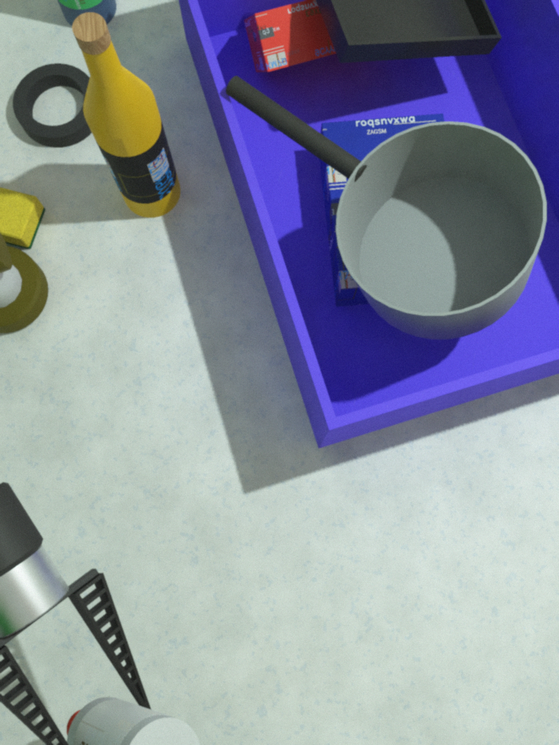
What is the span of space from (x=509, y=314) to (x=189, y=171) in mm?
456

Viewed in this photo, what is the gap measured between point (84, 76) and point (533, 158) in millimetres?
608

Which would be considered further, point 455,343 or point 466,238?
point 455,343

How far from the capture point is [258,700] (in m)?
0.75

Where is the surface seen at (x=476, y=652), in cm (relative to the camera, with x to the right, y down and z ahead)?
(22.4, 32.0, 75.8)

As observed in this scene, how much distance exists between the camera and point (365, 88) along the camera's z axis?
0.91m

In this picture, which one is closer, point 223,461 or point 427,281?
point 427,281

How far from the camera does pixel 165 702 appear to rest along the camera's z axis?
746mm

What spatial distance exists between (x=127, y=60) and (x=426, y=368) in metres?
0.59

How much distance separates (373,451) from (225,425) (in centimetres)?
18.3

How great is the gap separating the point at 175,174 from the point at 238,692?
0.62m

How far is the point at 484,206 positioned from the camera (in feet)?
2.46

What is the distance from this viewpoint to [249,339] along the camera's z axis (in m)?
0.84

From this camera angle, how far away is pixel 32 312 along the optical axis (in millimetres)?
819

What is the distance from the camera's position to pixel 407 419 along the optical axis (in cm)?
79.5

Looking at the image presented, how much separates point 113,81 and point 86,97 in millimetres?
50

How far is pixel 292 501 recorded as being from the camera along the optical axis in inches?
31.26

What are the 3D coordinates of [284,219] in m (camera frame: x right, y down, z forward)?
(0.006, -0.200, 0.869)

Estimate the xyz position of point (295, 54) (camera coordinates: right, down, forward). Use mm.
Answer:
(20, -396, 829)

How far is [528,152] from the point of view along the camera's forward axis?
891 millimetres
